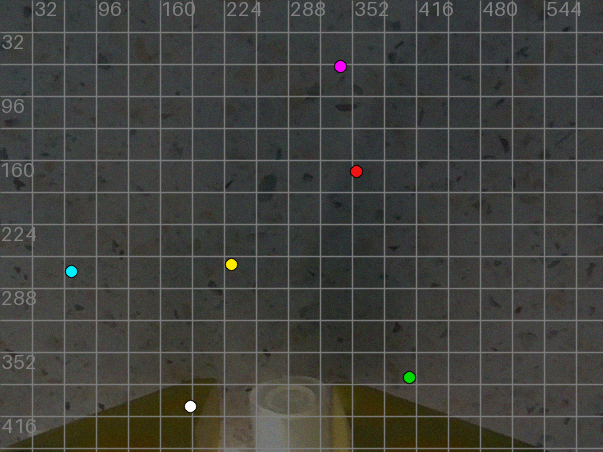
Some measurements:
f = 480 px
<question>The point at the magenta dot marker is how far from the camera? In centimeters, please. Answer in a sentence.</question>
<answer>It's 9.0 centimeters away.</answer>
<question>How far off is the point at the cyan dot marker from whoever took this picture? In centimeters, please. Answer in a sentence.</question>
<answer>It's 9.3 centimeters away.</answer>
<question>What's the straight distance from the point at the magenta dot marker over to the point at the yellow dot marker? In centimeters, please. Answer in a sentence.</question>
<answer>I'd say 4.3 centimeters.</answer>
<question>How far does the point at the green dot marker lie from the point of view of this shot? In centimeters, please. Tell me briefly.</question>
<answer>10.2 centimeters or so.</answer>
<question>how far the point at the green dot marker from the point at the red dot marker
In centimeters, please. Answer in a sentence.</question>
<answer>I'd say 4.5 centimeters.</answer>
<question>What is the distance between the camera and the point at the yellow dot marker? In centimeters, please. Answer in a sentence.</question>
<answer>I'd say 9.5 centimeters.</answer>
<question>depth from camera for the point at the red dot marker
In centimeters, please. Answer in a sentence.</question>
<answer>The camera is 9.4 centimeters from the point at the red dot marker.</answer>
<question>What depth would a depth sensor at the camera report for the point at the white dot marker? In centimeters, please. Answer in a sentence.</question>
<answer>I'd estimate 7.6 centimeters.</answer>
